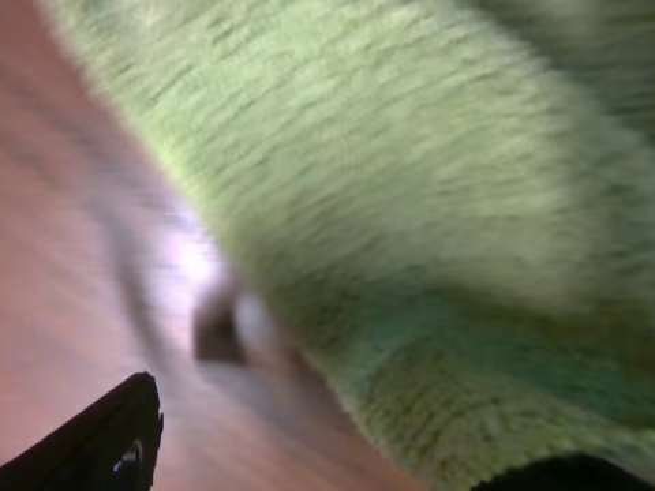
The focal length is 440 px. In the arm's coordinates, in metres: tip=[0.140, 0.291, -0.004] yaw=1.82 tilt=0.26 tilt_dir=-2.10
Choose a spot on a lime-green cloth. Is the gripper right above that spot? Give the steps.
Lime-green cloth: at (445, 158)
Spot straight below the gripper: (299, 377)
Error right in the picture ≈ 0.029 m
Error up in the picture ≈ 0.053 m
Picture right, in the arm's axes = (cos(yaw), sin(yaw)) = (cos(1.82), sin(1.82)) = (-0.247, 0.969)
Picture up, in the arm's axes = (-sin(yaw), cos(yaw)) = (-0.969, -0.247)
Move = error right × picture right + error up × picture up = 0.029 × (-0.247, 0.969) + 0.053 × (-0.969, -0.247) = (-0.059, 0.015) m
Goal = tip + move = (0.140, 0.291) + (-0.059, 0.015) = (0.081, 0.306) m
Length of the move = √((-0.059)² + 0.015²) = 0.061 m
Lined up (within 0.02 m)? 0.061 ≥ 0.02, so no
